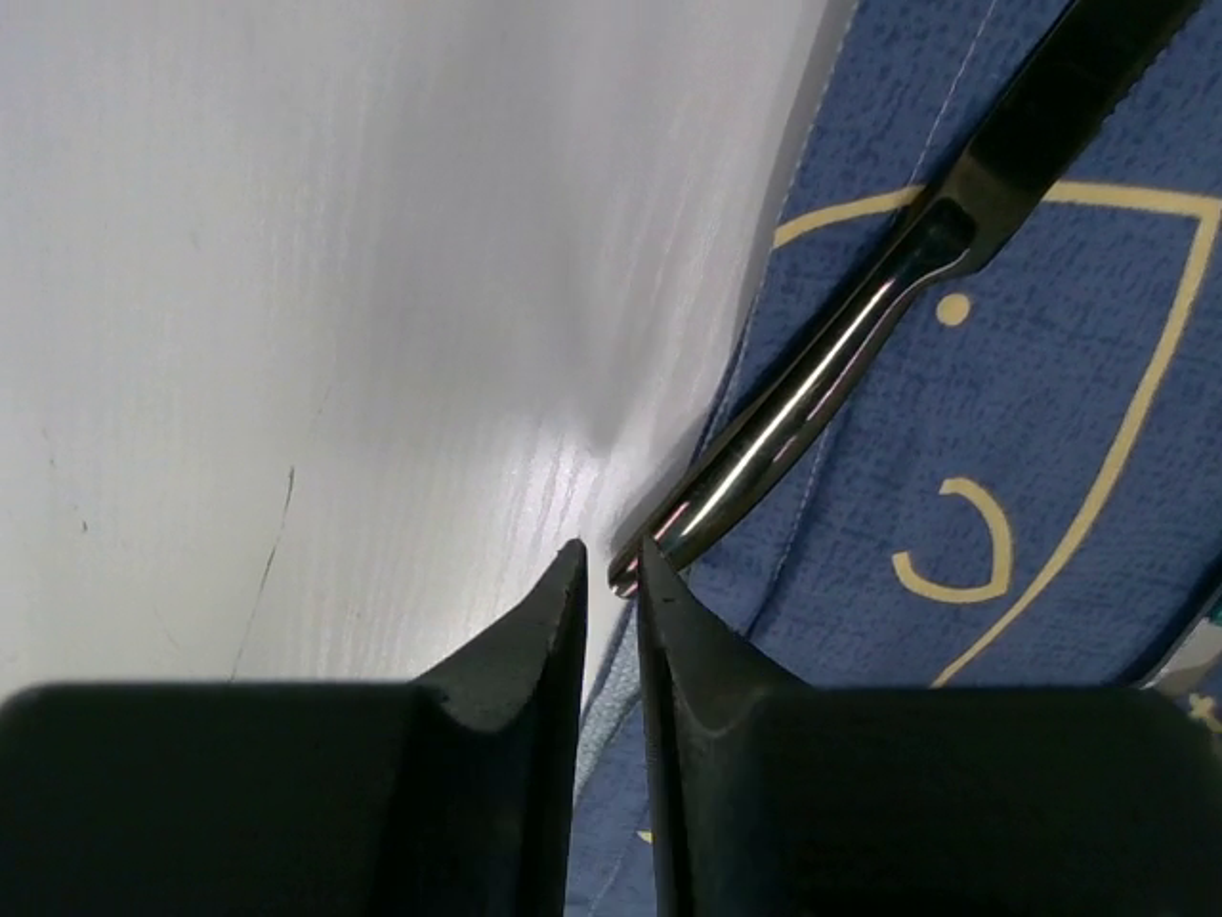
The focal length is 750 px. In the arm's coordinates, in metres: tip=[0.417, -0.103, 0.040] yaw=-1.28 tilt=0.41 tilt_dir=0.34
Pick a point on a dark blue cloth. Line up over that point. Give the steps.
Dark blue cloth: at (1051, 400)
Spot straight below the gripper: (612, 488)
Gap right in the picture ~ 0.093 m
Gap up in the picture ~ 0.024 m
Picture right, in the arm's axes = (cos(yaw), sin(yaw)) = (cos(-1.28), sin(-1.28)) = (0.287, -0.958)
Picture up, in the arm's axes = (-sin(yaw), cos(yaw)) = (0.958, 0.287)
Move = gap right * picture right + gap up * picture up = 0.093 * (0.287, -0.958) + 0.024 * (0.958, 0.287) = (0.050, -0.082) m
Goal = tip + move = (0.417, -0.103) + (0.050, -0.082) = (0.467, -0.185) m
Length of the move = sqrt(0.050**2 + (-0.082)**2) = 0.096 m
Lined up to begin with (within 0.02 m)? 0.096 >= 0.02, so no
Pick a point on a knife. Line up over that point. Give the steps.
Knife: at (1100, 42)
Spot straight below the gripper: (612, 488)
Gap right in the picture ~ 0.084 m
Gap up in the picture ~ 0.090 m
Picture right, in the arm's axes = (cos(yaw), sin(yaw)) = (cos(-1.28), sin(-1.28)) = (0.287, -0.958)
Picture up, in the arm's axes = (-sin(yaw), cos(yaw)) = (0.958, 0.287)
Move = gap right * picture right + gap up * picture up = 0.084 * (0.287, -0.958) + 0.090 * (0.958, 0.287) = (0.110, -0.055) m
Goal = tip + move = (0.417, -0.103) + (0.110, -0.055) = (0.527, -0.158) m
Length of the move = sqrt(0.110**2 + (-0.055)**2) = 0.123 m
Lined up to begin with (within 0.02 m)? 0.123 >= 0.02, so no
